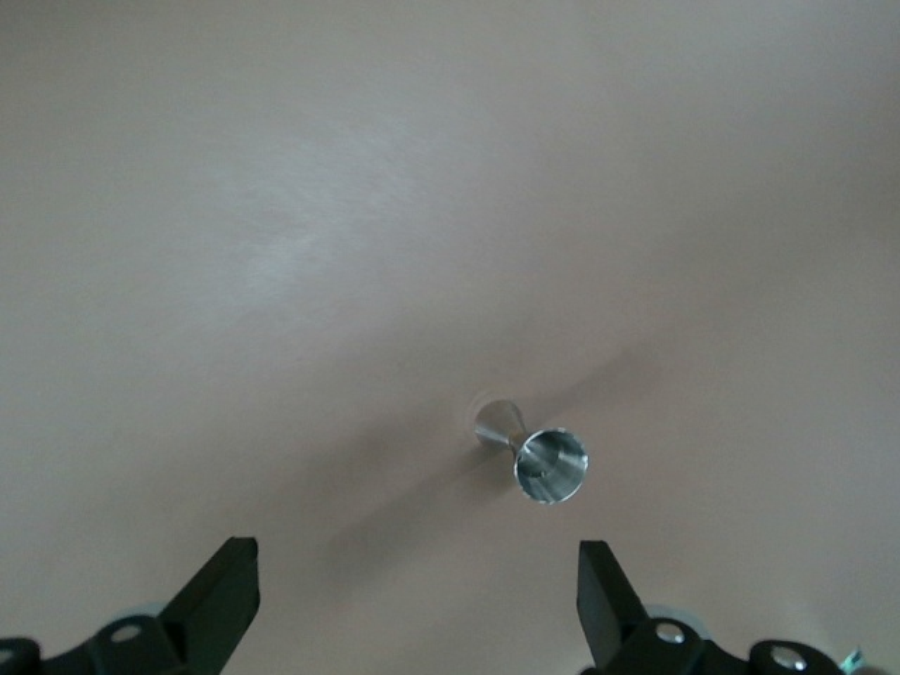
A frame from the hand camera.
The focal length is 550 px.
[request] Find: distance between gripper tips and the metal jigger at pixel (551, 457). Answer in inches. Roughly is fine.
[reply] 8
